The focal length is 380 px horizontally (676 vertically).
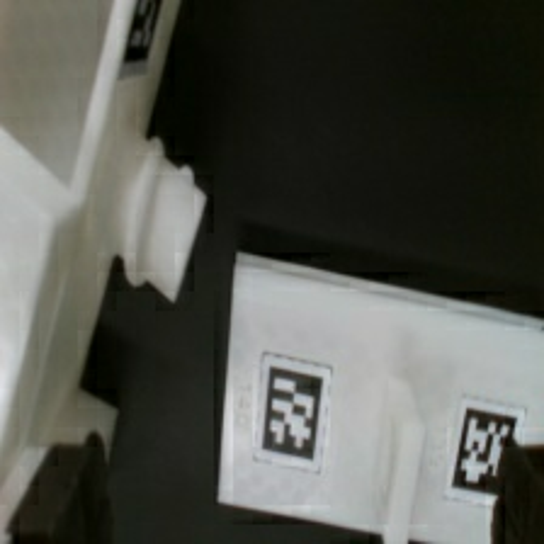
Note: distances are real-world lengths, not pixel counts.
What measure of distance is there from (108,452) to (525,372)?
16.1 cm

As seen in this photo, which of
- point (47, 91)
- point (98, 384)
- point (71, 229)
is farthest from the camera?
point (98, 384)

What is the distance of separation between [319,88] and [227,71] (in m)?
0.032

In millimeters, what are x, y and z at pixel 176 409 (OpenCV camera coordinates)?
(-40, 32, 156)

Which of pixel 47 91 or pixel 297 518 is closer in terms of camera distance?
pixel 47 91

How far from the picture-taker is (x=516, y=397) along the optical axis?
14.3 cm

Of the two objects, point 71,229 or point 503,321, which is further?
point 503,321

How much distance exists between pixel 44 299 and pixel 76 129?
0.057 meters

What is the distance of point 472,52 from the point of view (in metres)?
0.134

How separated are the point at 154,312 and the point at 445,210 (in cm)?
11.2

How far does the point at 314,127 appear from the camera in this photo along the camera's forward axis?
0.137 m

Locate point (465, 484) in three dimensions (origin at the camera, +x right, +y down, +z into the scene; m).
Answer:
(0.073, 0.047, 0.149)

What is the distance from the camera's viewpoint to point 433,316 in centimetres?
13.8

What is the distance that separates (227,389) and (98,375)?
53 millimetres

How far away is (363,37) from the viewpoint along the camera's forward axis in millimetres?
132

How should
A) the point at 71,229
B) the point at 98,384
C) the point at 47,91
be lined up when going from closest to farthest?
the point at 71,229
the point at 47,91
the point at 98,384

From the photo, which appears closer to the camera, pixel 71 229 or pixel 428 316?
pixel 71 229

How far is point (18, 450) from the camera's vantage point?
0.322ft

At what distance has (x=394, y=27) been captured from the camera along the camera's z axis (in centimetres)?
13.2

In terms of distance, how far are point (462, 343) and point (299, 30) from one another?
0.281ft

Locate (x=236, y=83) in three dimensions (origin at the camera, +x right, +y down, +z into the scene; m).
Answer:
(-0.014, -0.036, 0.134)

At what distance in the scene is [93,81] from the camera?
0.132 meters

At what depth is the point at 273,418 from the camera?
14.4 centimetres
